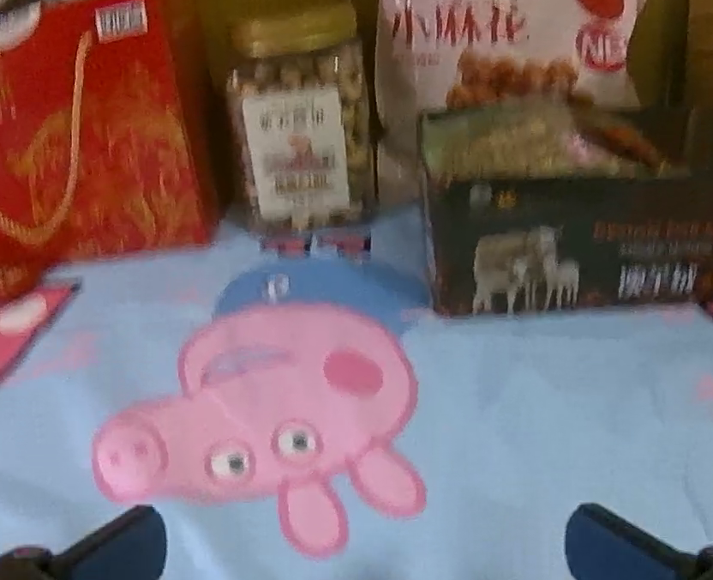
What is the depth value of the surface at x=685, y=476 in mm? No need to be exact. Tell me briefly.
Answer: Around 236 mm.
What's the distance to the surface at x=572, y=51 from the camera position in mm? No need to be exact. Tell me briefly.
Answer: Roughly 411 mm.
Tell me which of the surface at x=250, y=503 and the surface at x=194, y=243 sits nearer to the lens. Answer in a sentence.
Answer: The surface at x=250, y=503 is closer.
